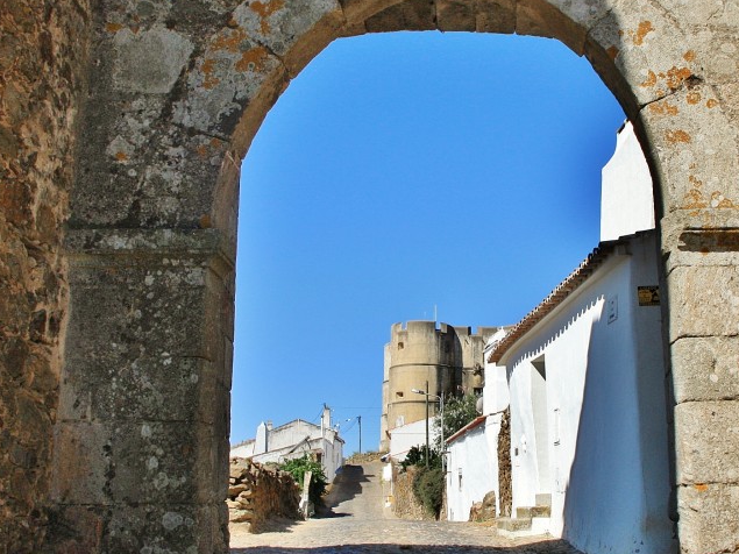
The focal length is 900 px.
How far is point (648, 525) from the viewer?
5541mm

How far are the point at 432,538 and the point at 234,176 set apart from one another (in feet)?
19.8

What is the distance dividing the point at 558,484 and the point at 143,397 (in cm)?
599

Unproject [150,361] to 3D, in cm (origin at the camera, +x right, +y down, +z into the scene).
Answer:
(-82, 32, 350)

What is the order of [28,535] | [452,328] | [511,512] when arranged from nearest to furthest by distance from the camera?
1. [28,535]
2. [511,512]
3. [452,328]

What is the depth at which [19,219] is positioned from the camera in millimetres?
3278

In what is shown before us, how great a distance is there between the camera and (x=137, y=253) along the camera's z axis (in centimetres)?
356

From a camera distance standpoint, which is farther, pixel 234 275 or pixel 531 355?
pixel 531 355

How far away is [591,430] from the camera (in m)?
7.12

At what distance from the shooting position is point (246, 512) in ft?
33.6

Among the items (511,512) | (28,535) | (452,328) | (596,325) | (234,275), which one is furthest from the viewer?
(452,328)

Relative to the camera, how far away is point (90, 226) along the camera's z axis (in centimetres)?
360

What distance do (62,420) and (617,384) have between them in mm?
4022

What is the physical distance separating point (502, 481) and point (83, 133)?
1048 cm

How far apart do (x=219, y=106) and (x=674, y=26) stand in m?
1.93

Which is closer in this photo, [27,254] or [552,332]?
[27,254]

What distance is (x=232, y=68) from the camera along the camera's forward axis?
12.5 feet

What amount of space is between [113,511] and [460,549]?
200 inches

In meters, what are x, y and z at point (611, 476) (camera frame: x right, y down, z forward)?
(1.77, 1.46, 6.46)

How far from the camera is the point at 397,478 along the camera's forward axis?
25.3 metres

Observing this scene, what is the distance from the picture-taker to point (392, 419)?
3470 centimetres

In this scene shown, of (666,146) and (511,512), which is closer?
(666,146)

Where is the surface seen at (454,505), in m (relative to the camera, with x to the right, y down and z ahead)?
(1.73, 4.64, 18.19)
